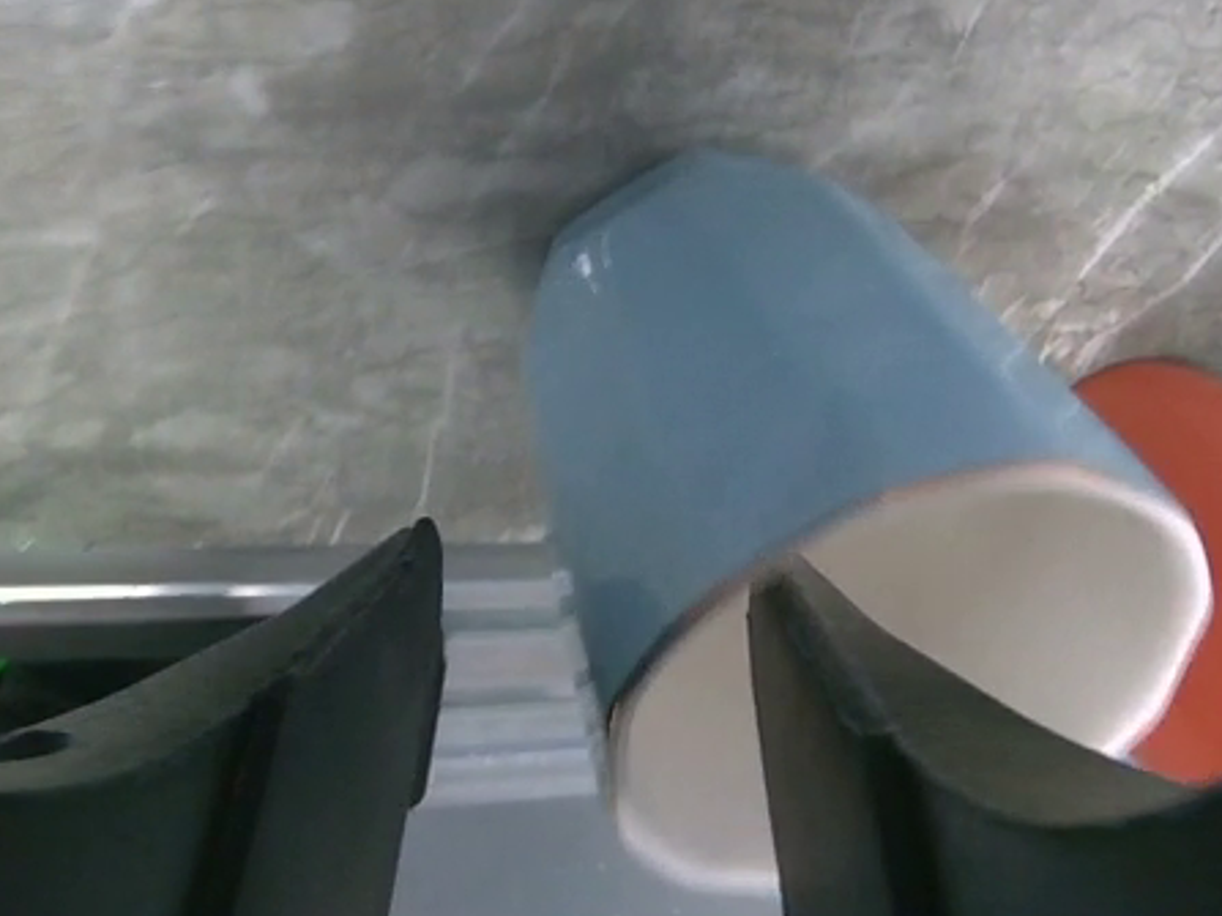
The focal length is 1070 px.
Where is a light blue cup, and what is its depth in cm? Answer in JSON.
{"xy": [764, 381], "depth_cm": 13.7}
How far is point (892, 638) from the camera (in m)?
0.10
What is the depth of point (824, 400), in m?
0.13
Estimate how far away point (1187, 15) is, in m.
0.21
